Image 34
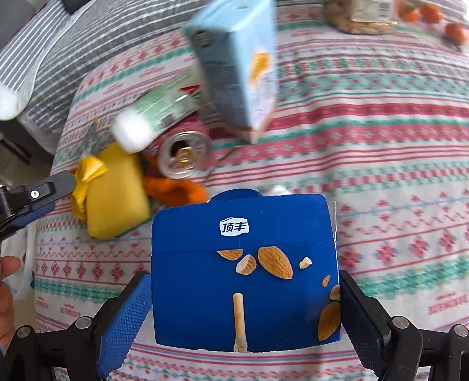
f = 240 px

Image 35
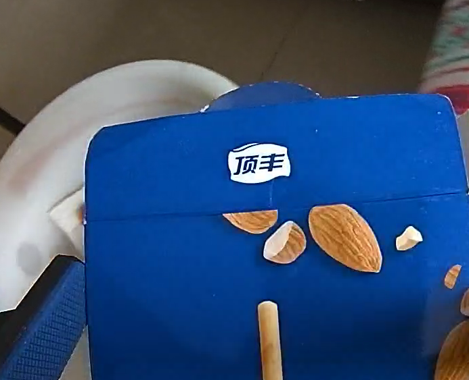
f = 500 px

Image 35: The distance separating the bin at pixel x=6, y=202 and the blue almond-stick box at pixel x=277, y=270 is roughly 24.1 centimetres.
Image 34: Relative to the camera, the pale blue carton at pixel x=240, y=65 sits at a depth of 12.5 centimetres.
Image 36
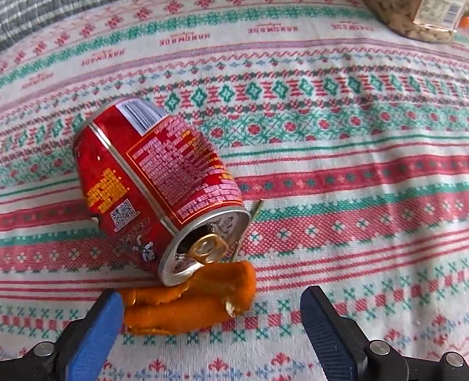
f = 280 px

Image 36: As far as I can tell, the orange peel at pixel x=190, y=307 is 11.8 centimetres from the camera.
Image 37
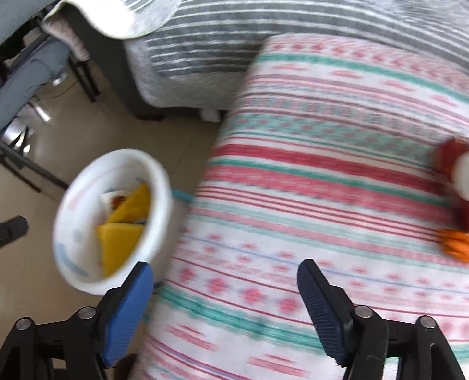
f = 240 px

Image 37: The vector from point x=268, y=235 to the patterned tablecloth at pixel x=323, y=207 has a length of 5.1 centimetres.
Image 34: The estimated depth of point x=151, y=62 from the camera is 30.9 centimetres.
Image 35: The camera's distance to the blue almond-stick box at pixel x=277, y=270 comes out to 8.8 centimetres.
